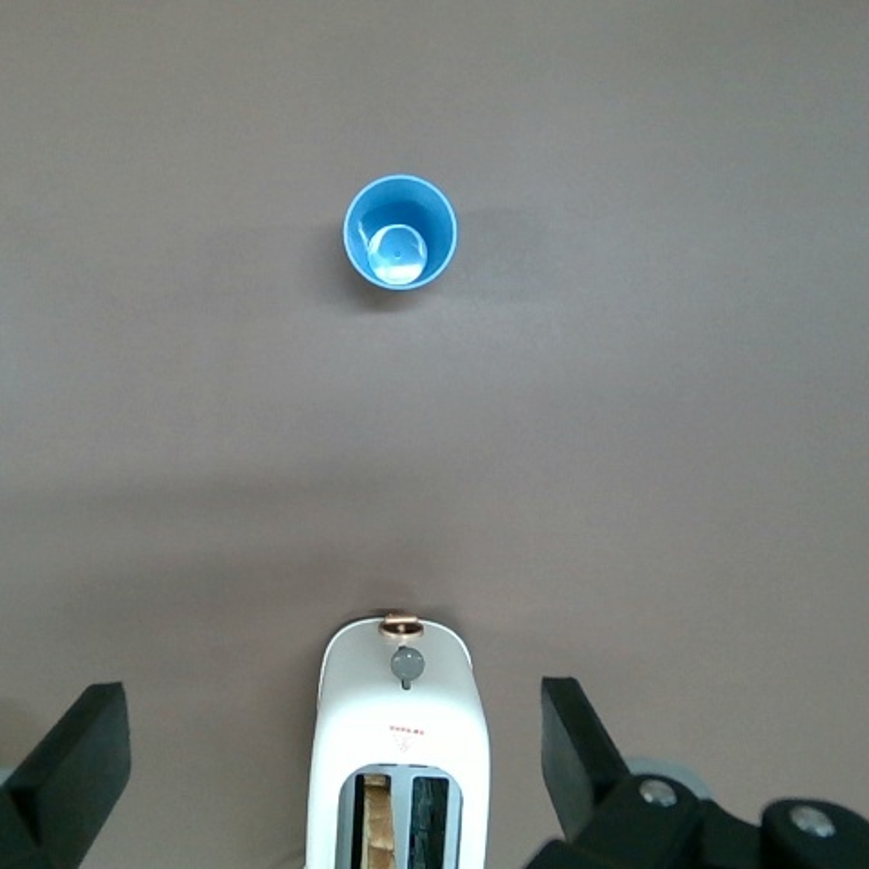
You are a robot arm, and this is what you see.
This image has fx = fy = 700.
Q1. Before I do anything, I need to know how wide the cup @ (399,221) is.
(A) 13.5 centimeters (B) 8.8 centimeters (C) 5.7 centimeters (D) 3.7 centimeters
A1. B

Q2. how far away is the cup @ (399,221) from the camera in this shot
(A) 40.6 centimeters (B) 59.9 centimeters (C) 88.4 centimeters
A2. B

